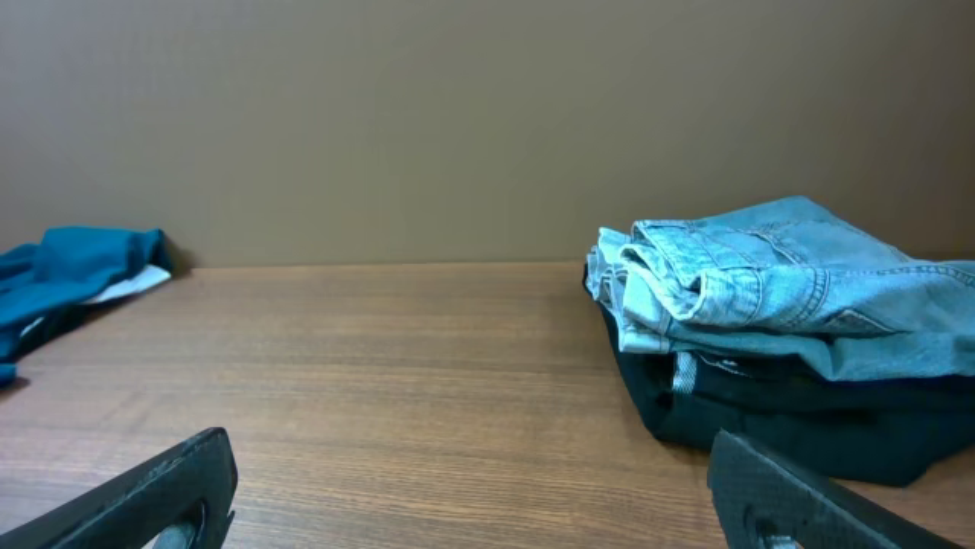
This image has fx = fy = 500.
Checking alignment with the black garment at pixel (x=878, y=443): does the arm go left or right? Right.
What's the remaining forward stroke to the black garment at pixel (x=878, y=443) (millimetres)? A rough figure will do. Approximately 163 mm.
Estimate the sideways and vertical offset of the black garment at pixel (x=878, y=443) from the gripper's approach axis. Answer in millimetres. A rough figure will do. Right 245 mm, down 151 mm.
